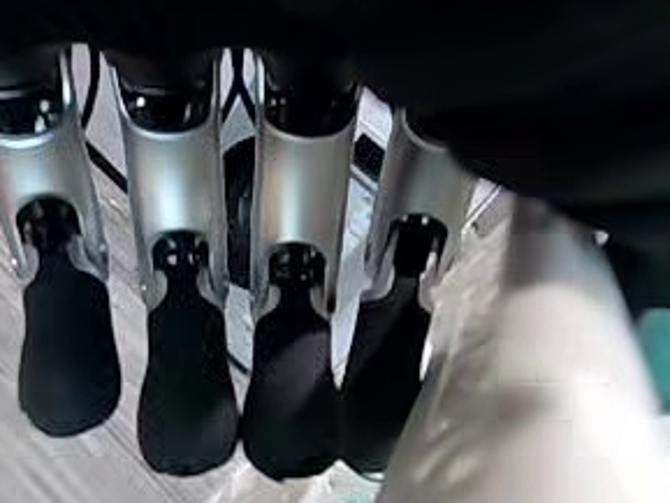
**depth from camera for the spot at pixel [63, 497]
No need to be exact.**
~110 centimeters

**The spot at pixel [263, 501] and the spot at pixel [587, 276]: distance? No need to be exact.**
~7 centimeters

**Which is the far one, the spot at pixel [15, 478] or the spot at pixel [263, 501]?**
the spot at pixel [15, 478]

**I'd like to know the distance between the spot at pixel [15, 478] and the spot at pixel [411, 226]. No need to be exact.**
~115 centimeters

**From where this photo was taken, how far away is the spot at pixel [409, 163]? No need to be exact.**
~10 centimeters

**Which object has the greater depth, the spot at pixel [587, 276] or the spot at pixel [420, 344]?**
the spot at pixel [420, 344]

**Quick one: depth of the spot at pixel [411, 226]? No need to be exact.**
~11 centimeters

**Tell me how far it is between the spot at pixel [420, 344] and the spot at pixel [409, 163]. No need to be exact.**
~3 centimeters

